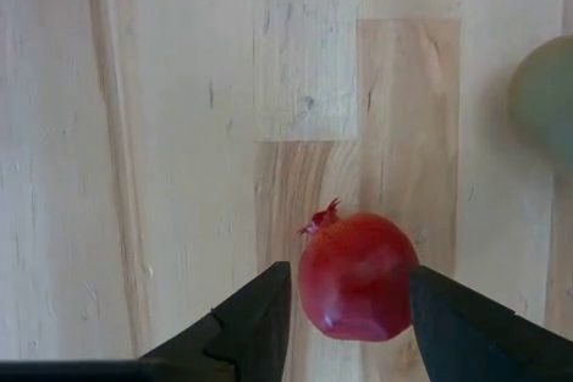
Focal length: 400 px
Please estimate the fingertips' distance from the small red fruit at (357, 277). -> 2.1 centimetres
